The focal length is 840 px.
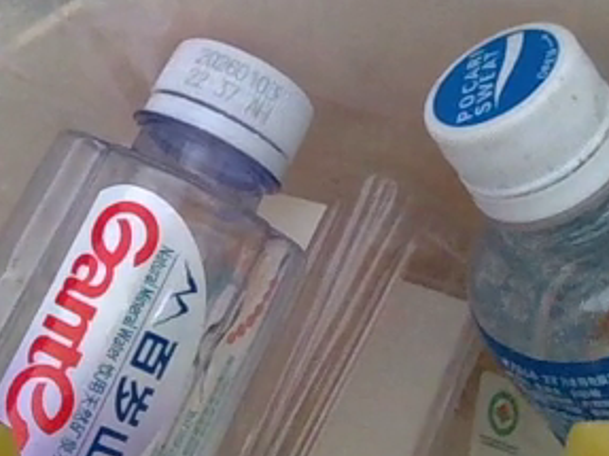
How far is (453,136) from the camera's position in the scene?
0.143 metres

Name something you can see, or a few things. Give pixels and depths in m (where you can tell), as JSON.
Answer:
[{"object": "clear bottle", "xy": [340, 372]}, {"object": "red-lettered bottle", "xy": [117, 327], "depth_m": 0.135}]

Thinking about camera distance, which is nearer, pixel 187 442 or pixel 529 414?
pixel 187 442

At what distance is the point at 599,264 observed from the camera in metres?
0.152

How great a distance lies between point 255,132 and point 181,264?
0.030m

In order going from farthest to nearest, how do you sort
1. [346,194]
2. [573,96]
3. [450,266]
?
1. [450,266]
2. [346,194]
3. [573,96]

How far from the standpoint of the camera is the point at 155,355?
13.8cm

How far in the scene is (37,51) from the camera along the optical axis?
158 mm

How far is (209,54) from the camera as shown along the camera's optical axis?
0.155 metres

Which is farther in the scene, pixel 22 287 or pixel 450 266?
pixel 450 266

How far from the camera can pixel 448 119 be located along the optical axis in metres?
0.146

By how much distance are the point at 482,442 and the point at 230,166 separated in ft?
0.355

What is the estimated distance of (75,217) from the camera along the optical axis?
140 mm

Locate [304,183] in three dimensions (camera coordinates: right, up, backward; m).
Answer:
(0.000, 0.010, -0.188)

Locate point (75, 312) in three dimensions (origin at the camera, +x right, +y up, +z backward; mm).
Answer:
(-37, -14, -136)

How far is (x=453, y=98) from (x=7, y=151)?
0.089m

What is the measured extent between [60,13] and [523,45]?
0.086m

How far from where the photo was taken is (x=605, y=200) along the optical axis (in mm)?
145
